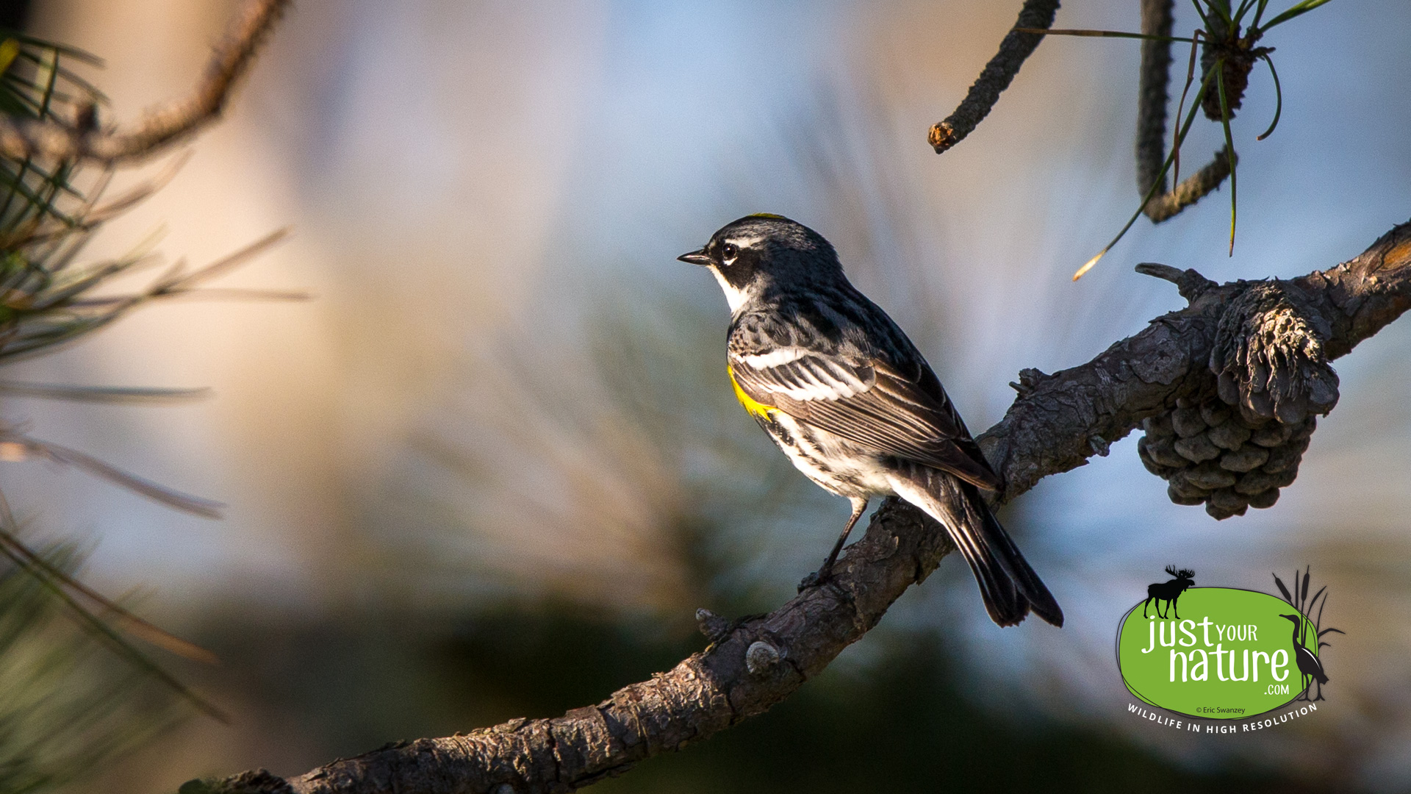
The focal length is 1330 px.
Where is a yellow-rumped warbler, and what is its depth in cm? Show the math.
Pixel: (857, 398)
Edges: (719, 232), (1054, 625)
Span in the image = √((1054 − 719)² + (625 − 232)²) = 516 px
Physical span ≈ 14.2 cm
Distance from the camera = focal length × physical span ÷ span in the image = 1330 × 14.2 ÷ 516 = 36.6 cm
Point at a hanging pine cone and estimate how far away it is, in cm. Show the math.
Pixel: (1248, 406)
Edges: (1194, 502), (1304, 295)
Span in the image = √((1304 − 1194)² + (502 − 295)²) = 234 px
Physical span ≈ 5.6 cm
Distance from the camera = focal length × physical span ÷ span in the image = 1330 × 5.6 ÷ 234 = 31.8 cm
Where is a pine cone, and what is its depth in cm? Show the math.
Pixel: (1222, 456)
Edges: (1137, 451), (1300, 461)
Span in the image = √((1300 − 1137)² + (461 − 451)²) = 163 px
Physical span ≈ 3.9 cm
Distance from the camera = focal length × physical span ÷ span in the image = 1330 × 3.9 ÷ 163 = 31.8 cm
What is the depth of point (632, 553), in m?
0.345
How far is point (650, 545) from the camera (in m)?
0.345
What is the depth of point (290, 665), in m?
0.421
